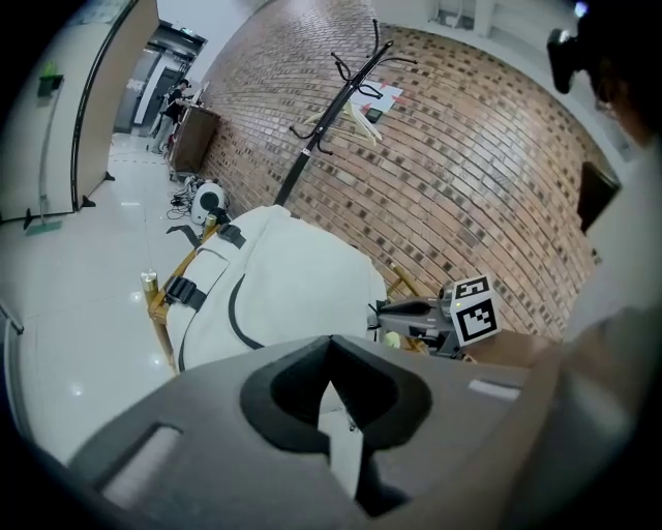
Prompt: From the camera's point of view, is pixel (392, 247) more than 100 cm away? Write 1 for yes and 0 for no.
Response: 0

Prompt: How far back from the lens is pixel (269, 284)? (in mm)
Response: Roughly 229 mm from the viewpoint.

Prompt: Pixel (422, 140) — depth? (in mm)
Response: About 637 mm from the camera.

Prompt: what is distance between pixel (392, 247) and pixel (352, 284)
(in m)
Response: Just about 0.601 m.

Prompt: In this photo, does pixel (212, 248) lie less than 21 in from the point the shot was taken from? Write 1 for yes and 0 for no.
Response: 1

